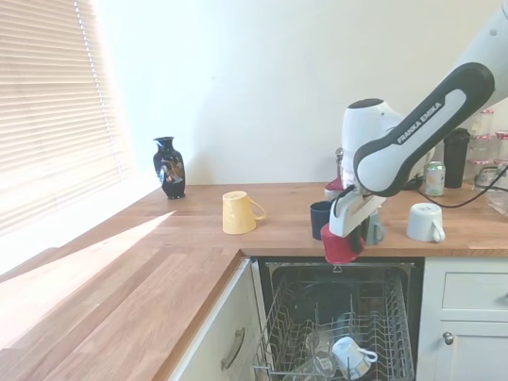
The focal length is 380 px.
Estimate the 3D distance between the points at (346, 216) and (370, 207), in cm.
10.6
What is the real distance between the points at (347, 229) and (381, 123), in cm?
22.2
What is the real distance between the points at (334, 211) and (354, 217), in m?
0.058
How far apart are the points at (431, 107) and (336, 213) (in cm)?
28.2
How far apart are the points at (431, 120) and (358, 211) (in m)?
0.285
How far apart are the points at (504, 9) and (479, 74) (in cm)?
8.3
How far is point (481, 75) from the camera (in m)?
0.498
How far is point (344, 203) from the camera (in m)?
0.752
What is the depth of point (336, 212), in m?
0.751
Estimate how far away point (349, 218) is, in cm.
77.2
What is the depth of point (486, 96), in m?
0.509
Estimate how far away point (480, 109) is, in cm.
52.9
